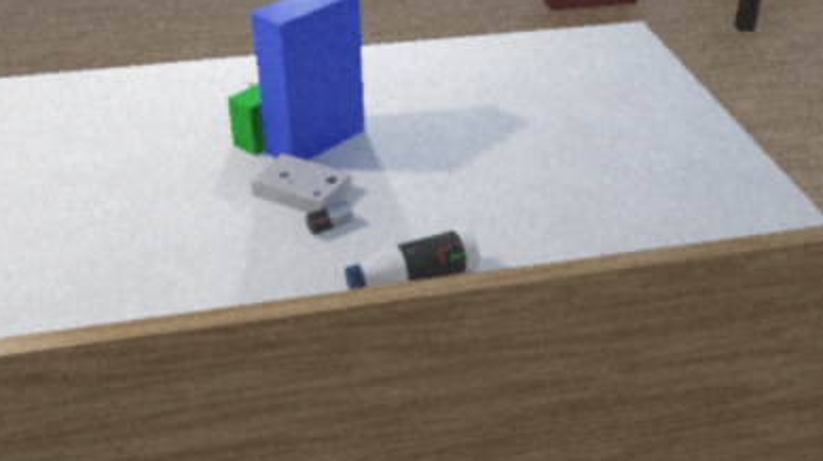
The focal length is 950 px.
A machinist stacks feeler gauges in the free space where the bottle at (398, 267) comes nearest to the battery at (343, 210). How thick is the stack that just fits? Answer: 9.5 centimetres
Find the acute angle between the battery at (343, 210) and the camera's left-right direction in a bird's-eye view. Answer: 33 degrees
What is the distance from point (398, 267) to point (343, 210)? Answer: 14.2 centimetres
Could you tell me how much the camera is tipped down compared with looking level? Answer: 37 degrees
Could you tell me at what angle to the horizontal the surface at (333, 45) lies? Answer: 90 degrees
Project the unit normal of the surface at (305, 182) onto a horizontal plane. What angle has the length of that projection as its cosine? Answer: 89 degrees
